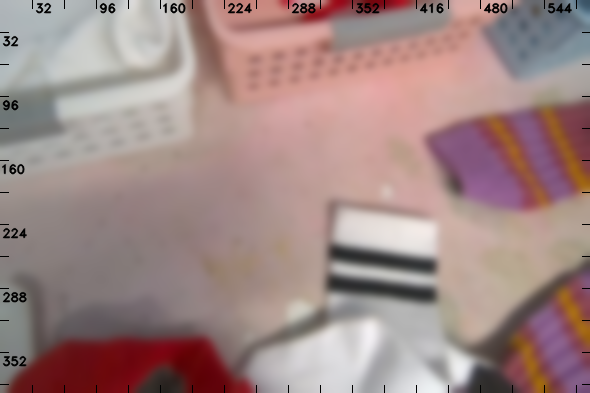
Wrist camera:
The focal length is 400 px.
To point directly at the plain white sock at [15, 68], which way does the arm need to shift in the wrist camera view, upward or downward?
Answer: up
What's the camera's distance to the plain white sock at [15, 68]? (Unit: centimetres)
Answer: 24.3 cm
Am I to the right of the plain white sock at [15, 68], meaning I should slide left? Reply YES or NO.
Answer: YES
